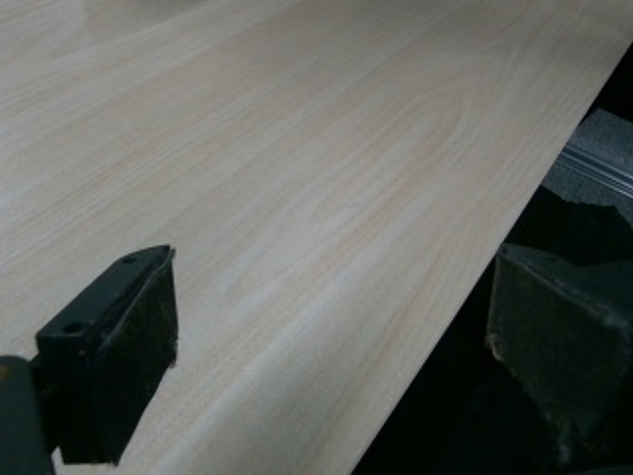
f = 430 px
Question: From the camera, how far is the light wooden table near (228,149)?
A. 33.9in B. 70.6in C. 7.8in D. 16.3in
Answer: C

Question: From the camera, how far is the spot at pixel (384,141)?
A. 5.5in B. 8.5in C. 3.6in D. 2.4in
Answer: B

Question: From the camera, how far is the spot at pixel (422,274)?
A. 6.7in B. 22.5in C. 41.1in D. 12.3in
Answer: A

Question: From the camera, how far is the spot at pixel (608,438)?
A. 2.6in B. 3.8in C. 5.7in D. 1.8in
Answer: A

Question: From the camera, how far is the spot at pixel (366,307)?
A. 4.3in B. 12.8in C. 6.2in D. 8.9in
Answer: C

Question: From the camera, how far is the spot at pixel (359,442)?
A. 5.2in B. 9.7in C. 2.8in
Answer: A

